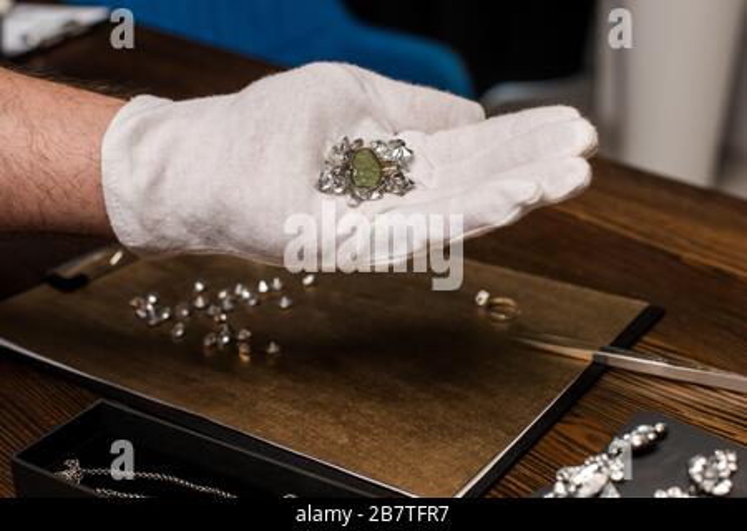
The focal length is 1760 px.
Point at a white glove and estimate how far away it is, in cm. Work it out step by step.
Pixel: (291, 143)
Edge pixels: (102, 170), (593, 146)
Size in the image = √((593 − 102)² + (170 − 146)²) = 492 px
Actual size ≈ 21.0 cm
Distance from the camera = focal length × actual size ÷ size in the image = 1760 × 21.0 ÷ 492 = 75.1 cm
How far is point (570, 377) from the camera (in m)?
0.773
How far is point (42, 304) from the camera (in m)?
0.853
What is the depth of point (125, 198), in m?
0.756
